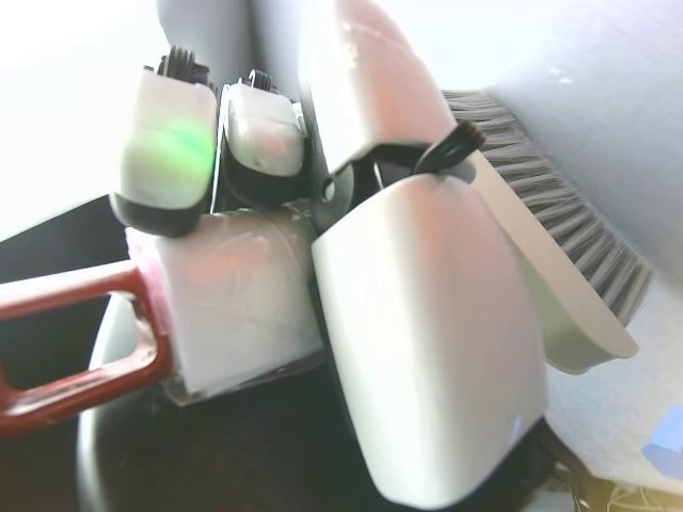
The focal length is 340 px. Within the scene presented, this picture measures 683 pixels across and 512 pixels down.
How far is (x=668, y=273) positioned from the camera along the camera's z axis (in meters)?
0.175

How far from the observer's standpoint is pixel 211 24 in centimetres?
39.0

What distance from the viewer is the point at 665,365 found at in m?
0.200

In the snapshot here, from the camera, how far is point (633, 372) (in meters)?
0.218

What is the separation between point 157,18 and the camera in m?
0.356

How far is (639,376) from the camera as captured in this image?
0.218 meters

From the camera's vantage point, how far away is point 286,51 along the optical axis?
37.8 cm
